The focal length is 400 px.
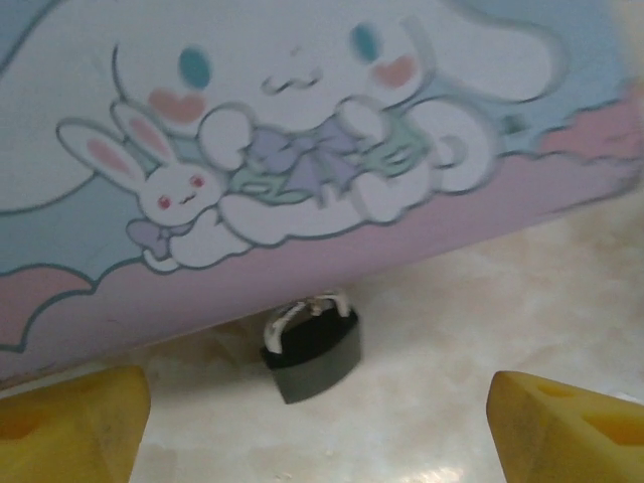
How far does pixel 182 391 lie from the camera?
13.4 centimetres

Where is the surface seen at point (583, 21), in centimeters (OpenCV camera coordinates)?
(6.5, -5.4, 9.5)

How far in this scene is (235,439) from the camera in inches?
5.34

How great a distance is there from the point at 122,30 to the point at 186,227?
0.038 m

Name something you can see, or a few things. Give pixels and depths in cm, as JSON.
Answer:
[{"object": "padlock", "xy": [313, 347], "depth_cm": 11.8}]

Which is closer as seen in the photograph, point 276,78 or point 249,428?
point 276,78

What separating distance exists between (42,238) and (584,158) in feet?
0.363

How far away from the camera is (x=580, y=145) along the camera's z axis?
90mm

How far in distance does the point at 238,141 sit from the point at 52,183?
3.2 centimetres

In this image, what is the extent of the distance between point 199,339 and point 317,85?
96 mm

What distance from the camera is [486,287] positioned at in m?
0.164

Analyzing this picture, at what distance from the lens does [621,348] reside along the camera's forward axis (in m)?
0.176

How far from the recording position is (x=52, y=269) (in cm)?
6.3

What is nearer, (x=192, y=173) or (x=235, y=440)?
(x=192, y=173)

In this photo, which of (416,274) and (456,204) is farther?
(416,274)

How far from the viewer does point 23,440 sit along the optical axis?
0.061 m

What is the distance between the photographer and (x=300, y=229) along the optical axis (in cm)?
7.3

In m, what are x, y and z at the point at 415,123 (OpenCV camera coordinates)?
(0.021, -0.025, 0.082)
